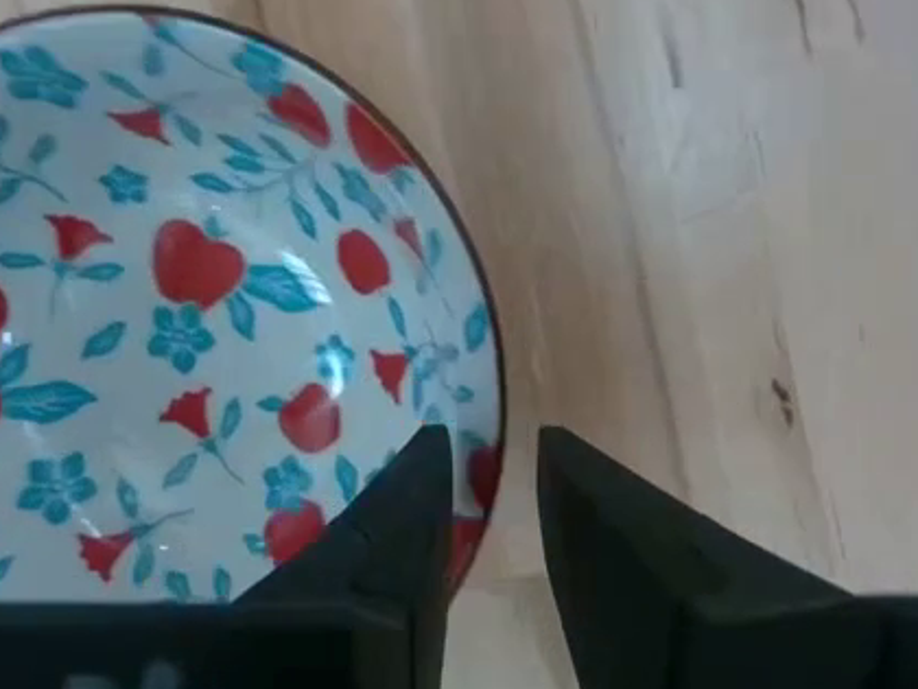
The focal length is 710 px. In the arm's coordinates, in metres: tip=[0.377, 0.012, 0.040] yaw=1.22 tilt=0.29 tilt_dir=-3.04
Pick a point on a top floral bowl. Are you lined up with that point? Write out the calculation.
Top floral bowl: at (138, 316)
Spot straight below the gripper: (493, 450)
Error right in the image ≈ -0.073 m
Error up in the image ≈ 0.017 m
Image right, in the arm's axes = (cos(yaw), sin(yaw)) = (cos(1.22), sin(1.22)) = (0.344, 0.939)
Image up, in the arm's axes = (-sin(yaw), cos(yaw)) = (-0.939, 0.344)
Move = error right · image right + error up · image up = -0.073 · (0.344, 0.939) + 0.017 · (-0.939, 0.344) = (-0.041, -0.063) m
Target = tip + move = (0.377, 0.012) + (-0.041, -0.063) = (0.336, -0.051) m
Distance to move = √((-0.041)² + (-0.063)²) = 0.075 m
Lined up (within 0.02 m)? 0.075 ≥ 0.02, so no
